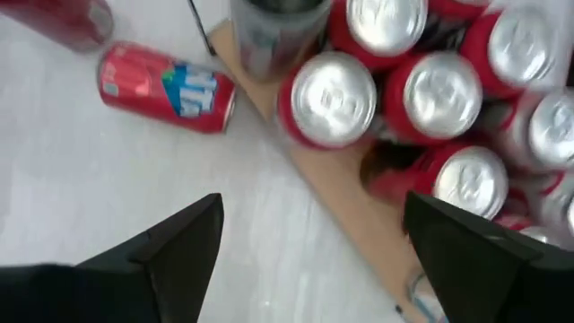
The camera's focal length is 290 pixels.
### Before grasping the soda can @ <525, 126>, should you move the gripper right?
yep

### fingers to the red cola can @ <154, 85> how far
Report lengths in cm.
21.9 cm

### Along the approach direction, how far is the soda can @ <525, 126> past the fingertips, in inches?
4.4 in

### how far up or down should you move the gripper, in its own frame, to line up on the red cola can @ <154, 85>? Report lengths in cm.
up: 2.9 cm

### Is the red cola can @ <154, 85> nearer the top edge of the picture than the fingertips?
yep

